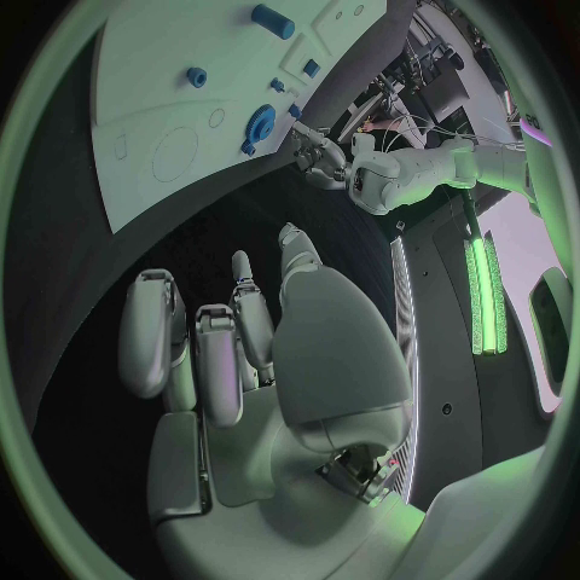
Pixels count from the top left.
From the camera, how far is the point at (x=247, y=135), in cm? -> 22.2 centimeters.
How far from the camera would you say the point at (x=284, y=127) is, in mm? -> 307 millimeters.
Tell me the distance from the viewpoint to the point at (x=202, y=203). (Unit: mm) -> 296 millimeters.
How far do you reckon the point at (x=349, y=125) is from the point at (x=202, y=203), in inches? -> 72.0 inches.
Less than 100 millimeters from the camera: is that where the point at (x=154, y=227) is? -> No.
